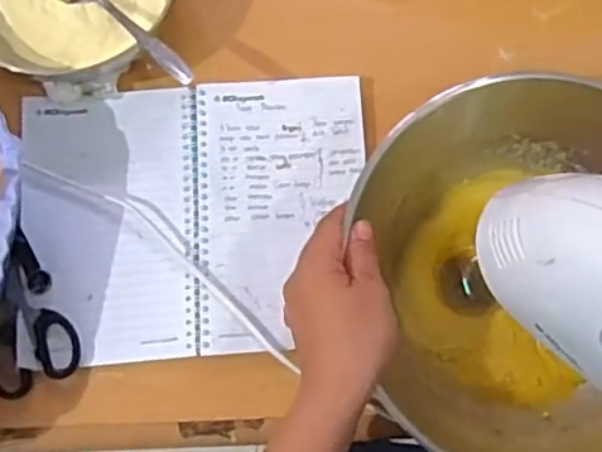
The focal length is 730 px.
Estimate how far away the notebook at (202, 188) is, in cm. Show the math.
Edges: (22, 172), (362, 170)
Real size ~ 26.1 cm
Apparent size = sqrt((362 - 22)**2 + (172 - 170)**2) = 340 px
Distance = focal length * real size / apparent size = 730 * 26.1 / 340 = 56.0 cm
